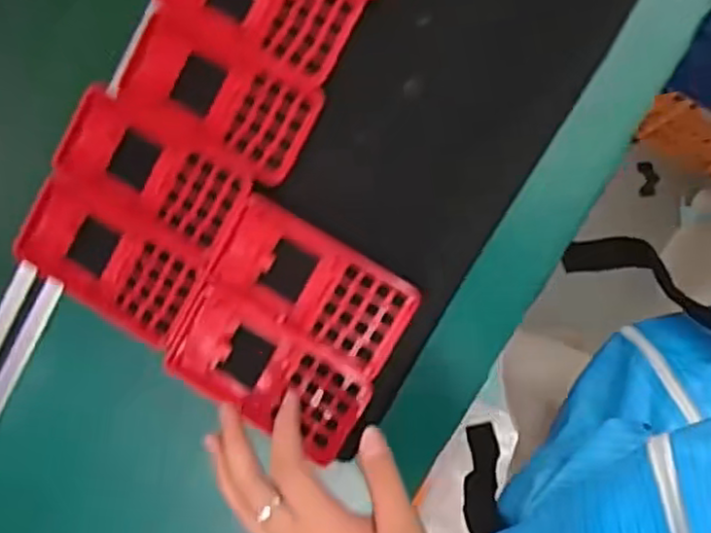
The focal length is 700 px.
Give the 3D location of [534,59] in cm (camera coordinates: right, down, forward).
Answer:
(11.1, -12.8, 43.3)

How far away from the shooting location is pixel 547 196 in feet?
1.509

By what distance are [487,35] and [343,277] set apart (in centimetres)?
17.2

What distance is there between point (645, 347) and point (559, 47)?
18.8 centimetres

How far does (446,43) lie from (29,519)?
0.537 m

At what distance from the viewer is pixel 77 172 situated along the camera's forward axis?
17.18 inches

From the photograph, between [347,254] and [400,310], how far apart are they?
0.152 feet

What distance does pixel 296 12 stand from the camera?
1.387 feet

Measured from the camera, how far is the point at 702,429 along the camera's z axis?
23.8 cm

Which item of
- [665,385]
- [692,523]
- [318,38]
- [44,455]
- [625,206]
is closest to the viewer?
[692,523]

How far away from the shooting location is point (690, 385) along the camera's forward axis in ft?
1.120

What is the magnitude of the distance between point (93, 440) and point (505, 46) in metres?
0.509

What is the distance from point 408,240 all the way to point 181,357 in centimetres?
16.3

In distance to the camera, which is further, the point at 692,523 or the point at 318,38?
the point at 318,38

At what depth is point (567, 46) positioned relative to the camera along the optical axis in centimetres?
43.0

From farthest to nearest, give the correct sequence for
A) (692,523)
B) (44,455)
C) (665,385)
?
(44,455) > (665,385) > (692,523)

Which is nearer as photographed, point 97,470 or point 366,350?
point 366,350

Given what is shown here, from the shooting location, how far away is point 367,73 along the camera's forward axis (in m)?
0.419

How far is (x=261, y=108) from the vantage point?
429mm

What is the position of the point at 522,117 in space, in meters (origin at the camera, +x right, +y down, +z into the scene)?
(0.106, -0.095, 0.444)

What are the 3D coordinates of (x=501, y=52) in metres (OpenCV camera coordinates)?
(0.090, -0.132, 0.430)

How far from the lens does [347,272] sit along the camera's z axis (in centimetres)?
42.7

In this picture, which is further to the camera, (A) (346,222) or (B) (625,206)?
(B) (625,206)
